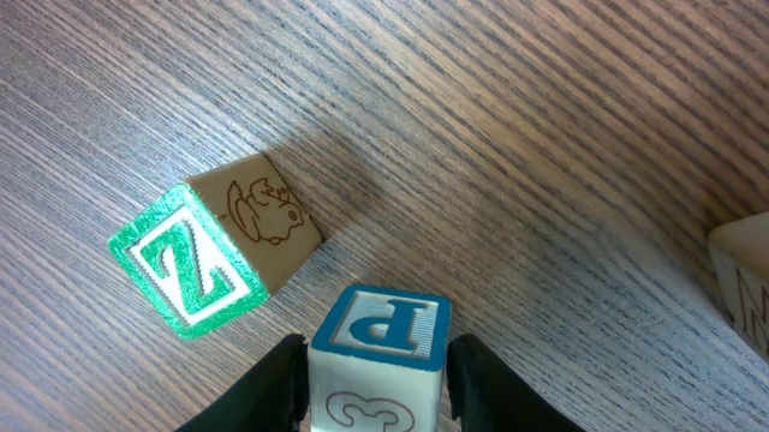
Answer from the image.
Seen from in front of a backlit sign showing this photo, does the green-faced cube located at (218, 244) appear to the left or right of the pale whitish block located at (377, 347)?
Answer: left
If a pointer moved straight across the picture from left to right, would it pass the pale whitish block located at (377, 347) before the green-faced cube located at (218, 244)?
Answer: no
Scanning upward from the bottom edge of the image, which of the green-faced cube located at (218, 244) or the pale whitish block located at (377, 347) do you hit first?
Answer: the pale whitish block
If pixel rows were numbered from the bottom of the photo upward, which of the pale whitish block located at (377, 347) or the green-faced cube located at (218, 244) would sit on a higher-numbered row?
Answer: the green-faced cube
